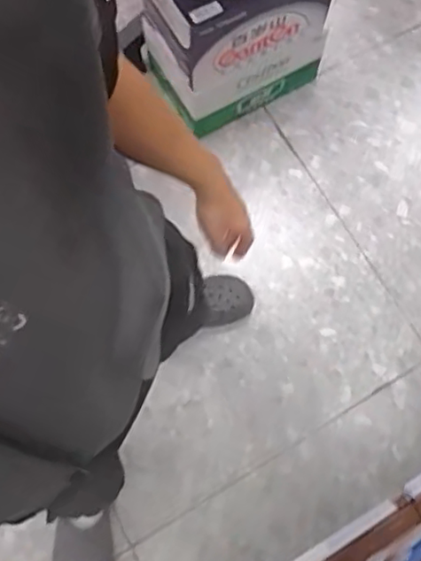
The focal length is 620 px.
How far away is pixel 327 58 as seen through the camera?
1.722m

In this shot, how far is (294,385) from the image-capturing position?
1503mm

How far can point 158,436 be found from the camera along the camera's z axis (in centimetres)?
147.2

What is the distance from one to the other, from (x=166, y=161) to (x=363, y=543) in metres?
0.966

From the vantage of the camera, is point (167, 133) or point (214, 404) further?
point (214, 404)

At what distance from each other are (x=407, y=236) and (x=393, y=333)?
0.837ft

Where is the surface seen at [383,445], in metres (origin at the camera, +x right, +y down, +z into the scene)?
(0.396, 0.367, 1.449)

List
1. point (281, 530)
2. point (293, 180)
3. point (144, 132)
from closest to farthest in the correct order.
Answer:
point (144, 132), point (281, 530), point (293, 180)

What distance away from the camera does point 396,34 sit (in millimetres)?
1736

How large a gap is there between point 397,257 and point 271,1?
0.718 metres

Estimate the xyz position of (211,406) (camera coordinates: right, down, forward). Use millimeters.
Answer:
(6, 287, 1497)

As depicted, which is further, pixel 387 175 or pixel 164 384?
pixel 387 175

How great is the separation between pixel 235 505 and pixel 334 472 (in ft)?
0.767

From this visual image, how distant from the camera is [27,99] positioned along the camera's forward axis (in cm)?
25.1

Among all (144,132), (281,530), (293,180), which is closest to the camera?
(144,132)

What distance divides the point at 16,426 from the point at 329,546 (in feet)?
3.698

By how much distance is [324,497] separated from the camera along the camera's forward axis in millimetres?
1423

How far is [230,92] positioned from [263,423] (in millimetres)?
800

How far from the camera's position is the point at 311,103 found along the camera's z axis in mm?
1698

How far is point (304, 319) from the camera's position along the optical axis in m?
1.544

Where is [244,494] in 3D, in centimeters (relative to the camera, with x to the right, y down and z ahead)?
(7.9, 47.0, 145.8)

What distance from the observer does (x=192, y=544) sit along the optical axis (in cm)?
144.6

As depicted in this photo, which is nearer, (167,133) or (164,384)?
(167,133)
